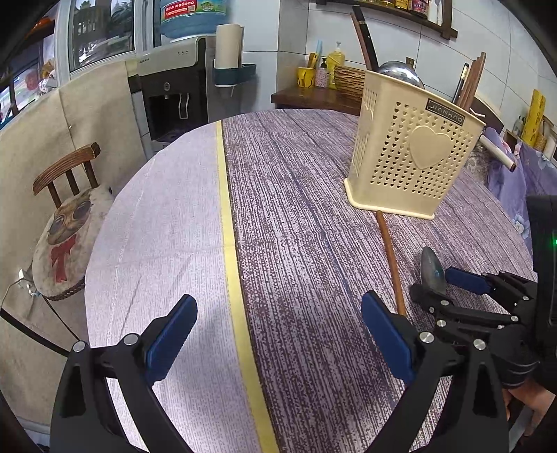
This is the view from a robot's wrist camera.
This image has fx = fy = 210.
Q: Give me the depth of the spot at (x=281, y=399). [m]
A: Maybe 0.111 metres.
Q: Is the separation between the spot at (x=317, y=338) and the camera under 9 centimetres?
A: no
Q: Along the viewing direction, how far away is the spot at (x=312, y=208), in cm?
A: It's roughly 23.5 centimetres from the lens.
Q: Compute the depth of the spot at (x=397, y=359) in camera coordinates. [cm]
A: Looks like 6.5 centimetres.
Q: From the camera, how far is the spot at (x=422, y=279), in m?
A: The spot at (x=422, y=279) sits about 0.170 metres away.
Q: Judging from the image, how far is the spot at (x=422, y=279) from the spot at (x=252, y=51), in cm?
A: I'd say 93.0 centimetres.
